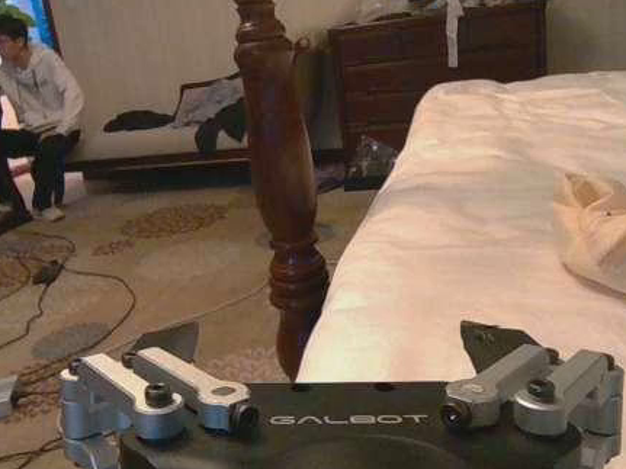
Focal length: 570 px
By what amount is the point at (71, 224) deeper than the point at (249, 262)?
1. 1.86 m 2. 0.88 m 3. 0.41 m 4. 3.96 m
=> 2.
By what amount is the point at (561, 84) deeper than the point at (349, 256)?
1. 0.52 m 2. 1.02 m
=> 2.
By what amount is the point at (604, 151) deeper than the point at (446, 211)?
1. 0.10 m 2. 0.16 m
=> 2.
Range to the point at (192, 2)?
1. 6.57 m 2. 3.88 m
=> 2.
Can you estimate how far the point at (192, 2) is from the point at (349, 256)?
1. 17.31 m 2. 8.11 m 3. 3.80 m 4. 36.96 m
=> 3.
